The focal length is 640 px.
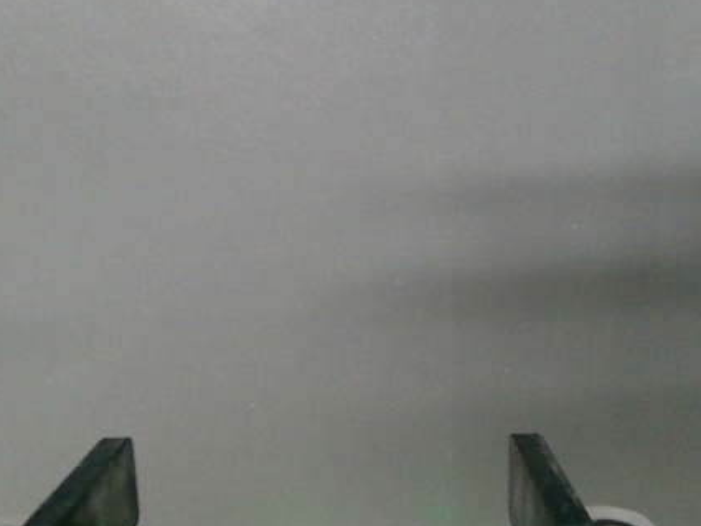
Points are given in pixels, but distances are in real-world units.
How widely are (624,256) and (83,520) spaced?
506 mm

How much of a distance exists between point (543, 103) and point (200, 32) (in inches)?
10.89

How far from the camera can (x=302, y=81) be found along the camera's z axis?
504mm

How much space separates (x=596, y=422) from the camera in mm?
596

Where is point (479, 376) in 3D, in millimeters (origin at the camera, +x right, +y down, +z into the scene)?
(118, 104, 587)

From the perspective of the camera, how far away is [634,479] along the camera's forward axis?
61.5cm

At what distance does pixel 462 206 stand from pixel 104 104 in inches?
12.04

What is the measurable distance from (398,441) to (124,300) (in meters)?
0.285

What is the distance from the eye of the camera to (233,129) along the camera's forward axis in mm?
520

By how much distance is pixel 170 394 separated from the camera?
1.997 ft

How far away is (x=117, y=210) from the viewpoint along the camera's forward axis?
0.549 m

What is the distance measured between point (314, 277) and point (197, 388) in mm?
159

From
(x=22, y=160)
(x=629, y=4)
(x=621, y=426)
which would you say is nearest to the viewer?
(x=629, y=4)

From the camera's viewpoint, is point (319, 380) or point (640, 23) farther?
point (319, 380)

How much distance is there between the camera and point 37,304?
0.583m

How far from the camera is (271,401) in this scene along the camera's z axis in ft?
1.990

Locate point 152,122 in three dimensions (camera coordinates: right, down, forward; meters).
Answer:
(-0.162, -0.115, 0.522)

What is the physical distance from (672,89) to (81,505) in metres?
0.511

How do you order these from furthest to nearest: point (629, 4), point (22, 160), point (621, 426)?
point (621, 426) → point (22, 160) → point (629, 4)

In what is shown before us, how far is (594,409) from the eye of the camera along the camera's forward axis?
23.30 inches

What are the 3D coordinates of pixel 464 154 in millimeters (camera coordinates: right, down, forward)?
(93, -89, 518)

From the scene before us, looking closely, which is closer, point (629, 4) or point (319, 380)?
point (629, 4)

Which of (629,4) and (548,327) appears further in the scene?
(548,327)
